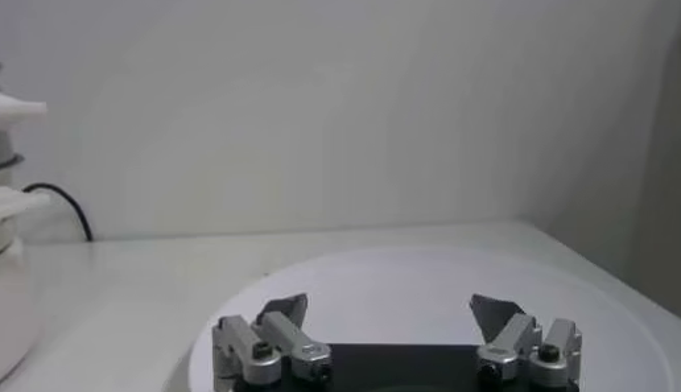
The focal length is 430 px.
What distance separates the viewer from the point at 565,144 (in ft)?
2.010

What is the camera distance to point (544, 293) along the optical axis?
369 mm

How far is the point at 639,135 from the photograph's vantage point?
612mm

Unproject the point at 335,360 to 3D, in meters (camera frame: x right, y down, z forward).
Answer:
(-0.001, 0.059, 0.153)

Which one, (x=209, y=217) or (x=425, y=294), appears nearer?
(x=425, y=294)

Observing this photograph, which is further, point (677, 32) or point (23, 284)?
point (677, 32)

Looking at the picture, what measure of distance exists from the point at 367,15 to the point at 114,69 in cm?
33.7

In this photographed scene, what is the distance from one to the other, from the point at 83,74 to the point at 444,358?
0.608 meters

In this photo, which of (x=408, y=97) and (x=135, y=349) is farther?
(x=408, y=97)

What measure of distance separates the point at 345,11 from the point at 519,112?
0.279m

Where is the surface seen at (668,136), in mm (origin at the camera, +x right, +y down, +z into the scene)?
(493, -89, 613)

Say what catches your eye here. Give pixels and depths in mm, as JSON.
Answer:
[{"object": "plate", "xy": [405, 273], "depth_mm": 441}]

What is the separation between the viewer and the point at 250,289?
1.247 feet

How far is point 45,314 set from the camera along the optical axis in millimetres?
422

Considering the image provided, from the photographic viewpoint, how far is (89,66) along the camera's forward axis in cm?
58.2

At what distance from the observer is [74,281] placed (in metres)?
0.497

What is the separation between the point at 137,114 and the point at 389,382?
560 millimetres

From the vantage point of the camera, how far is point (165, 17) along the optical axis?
566 millimetres
